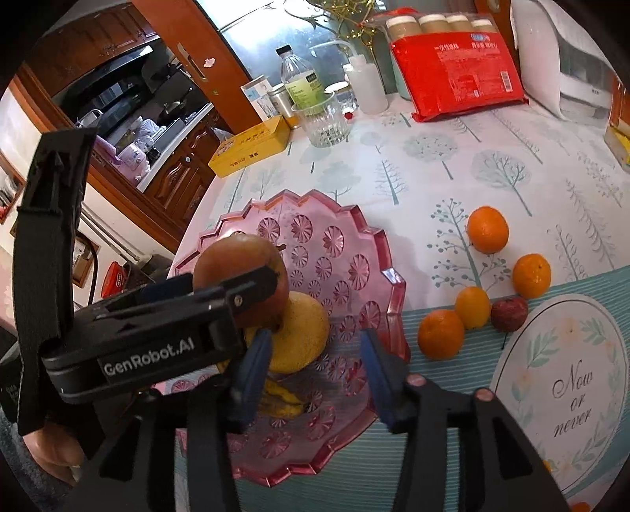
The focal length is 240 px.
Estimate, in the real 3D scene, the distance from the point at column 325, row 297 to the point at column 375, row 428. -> Approx. 13.0 centimeters.
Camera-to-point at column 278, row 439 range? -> Approx. 15.0 centimeters.
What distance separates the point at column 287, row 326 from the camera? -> Approx. 17.4 centimeters.
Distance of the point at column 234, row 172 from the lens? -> Approx. 48.8 centimeters.
